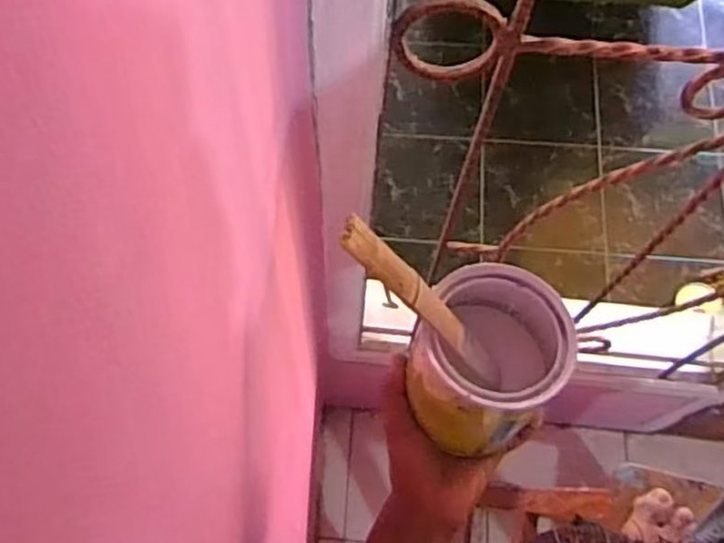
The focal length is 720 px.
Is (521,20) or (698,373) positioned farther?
(698,373)

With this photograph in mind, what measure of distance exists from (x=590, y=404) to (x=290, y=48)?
1325 mm

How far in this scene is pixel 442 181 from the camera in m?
1.934

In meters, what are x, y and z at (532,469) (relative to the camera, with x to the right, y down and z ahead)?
(0.378, 0.441, 1.624)

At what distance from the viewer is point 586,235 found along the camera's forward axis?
6.006ft

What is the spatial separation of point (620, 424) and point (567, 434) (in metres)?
0.166

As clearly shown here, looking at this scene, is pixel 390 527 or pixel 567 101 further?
pixel 567 101

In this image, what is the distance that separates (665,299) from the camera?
1.789 meters

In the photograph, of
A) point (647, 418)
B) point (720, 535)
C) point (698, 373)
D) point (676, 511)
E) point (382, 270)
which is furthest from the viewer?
point (647, 418)

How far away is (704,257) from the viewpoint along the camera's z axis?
5.974 ft

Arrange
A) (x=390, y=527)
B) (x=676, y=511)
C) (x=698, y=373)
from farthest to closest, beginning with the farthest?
(x=698, y=373) > (x=676, y=511) > (x=390, y=527)

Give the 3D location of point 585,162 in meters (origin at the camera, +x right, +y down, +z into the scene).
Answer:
(0.600, -0.293, 1.975)

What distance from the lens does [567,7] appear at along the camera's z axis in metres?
2.081

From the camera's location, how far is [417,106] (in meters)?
1.889

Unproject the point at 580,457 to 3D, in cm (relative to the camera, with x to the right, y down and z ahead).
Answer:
(51.0, 43.5, 171.2)

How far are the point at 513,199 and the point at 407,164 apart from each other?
0.300 meters

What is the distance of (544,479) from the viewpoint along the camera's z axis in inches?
63.52

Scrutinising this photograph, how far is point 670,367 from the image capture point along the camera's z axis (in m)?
1.211

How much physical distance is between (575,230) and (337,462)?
0.822 m

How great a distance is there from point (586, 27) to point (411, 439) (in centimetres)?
182.6

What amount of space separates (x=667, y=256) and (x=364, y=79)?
59.11 inches

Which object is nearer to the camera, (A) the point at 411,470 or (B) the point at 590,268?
(A) the point at 411,470

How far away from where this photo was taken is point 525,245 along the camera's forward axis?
5.956 feet
